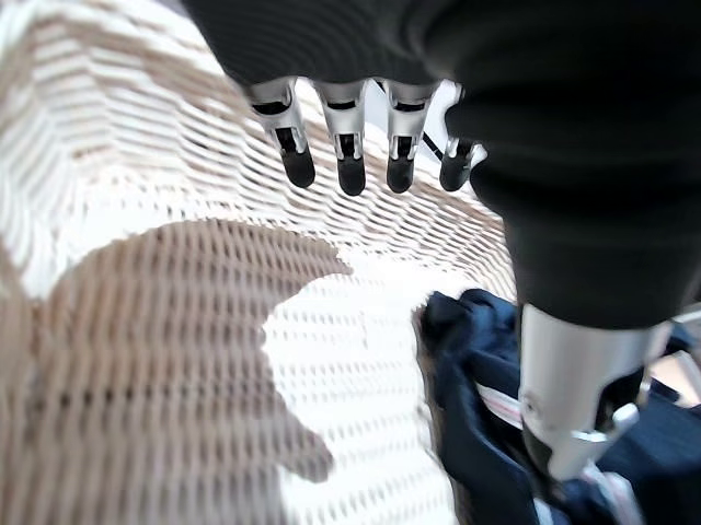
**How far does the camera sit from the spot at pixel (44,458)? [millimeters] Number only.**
93

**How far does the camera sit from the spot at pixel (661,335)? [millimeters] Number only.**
61

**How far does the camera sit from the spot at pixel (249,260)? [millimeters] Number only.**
162

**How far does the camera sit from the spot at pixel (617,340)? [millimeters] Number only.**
62

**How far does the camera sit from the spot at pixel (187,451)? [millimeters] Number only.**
115

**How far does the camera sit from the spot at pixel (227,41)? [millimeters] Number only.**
70

